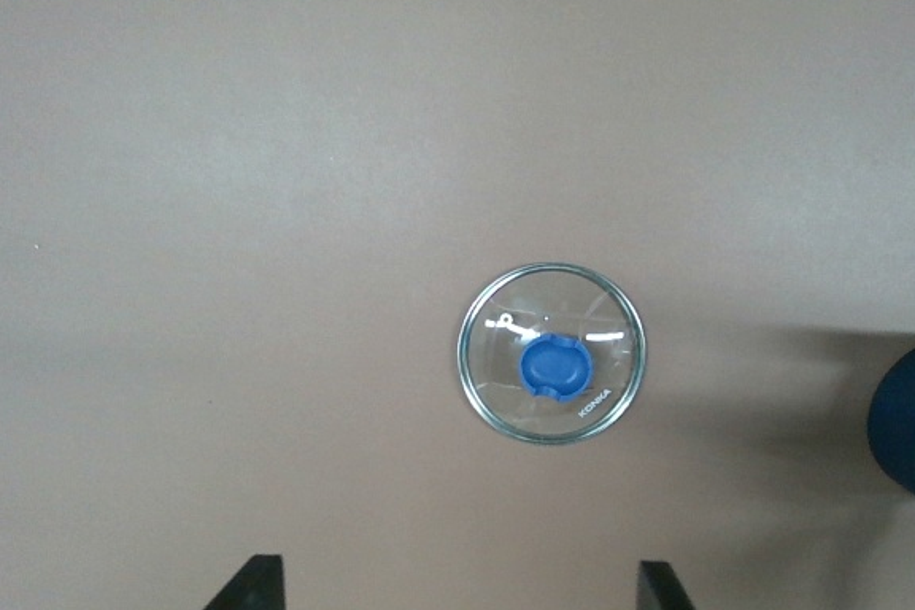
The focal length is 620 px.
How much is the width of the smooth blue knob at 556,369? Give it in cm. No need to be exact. 6 centimetres
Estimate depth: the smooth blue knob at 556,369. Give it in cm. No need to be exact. 52 centimetres
